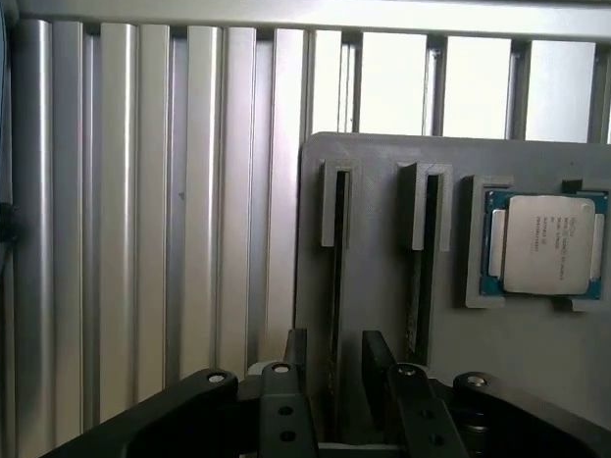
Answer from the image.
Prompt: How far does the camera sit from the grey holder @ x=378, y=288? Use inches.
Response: Roughly 7.1 in.

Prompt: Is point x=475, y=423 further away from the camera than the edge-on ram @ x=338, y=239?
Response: no

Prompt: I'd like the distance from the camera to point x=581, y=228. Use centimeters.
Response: Estimated at 16.5 cm.

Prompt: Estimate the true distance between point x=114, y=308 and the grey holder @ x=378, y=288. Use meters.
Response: Looks like 0.128 m.

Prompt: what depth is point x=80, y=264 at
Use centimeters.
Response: That's 18.7 cm.

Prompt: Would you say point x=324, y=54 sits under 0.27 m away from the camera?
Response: yes

